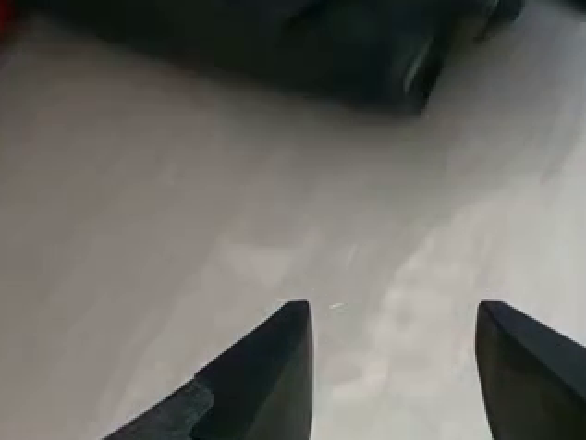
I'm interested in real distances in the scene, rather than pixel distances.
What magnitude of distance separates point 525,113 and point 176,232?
6.94 inches

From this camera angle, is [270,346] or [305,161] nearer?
[270,346]

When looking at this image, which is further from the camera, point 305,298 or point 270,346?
point 305,298

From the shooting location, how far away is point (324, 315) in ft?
0.790

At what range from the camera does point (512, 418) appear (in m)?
0.085

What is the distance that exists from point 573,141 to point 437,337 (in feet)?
0.395

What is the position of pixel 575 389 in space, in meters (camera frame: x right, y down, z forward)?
(0.033, 0.020, 0.068)

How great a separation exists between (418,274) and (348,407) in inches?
2.43

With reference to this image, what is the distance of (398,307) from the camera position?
0.777ft

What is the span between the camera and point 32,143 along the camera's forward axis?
326 mm

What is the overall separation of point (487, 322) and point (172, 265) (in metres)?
0.190

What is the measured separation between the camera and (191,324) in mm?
249

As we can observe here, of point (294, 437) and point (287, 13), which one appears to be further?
point (287, 13)

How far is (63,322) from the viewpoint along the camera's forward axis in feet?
0.852

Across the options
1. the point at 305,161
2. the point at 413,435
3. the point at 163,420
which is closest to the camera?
the point at 163,420

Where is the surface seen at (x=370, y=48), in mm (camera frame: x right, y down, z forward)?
(32, -69, 239)

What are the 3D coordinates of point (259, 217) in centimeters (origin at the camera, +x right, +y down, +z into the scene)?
(-1.4, -0.1, 27.4)

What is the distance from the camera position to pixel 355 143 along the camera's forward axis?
11.38 inches

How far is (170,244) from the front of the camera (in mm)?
274

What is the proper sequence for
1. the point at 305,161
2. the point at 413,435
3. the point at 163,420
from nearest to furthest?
1. the point at 163,420
2. the point at 413,435
3. the point at 305,161

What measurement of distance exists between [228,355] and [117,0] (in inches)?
10.43

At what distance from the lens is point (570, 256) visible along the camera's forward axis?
23.8cm

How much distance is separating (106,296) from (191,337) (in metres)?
0.046
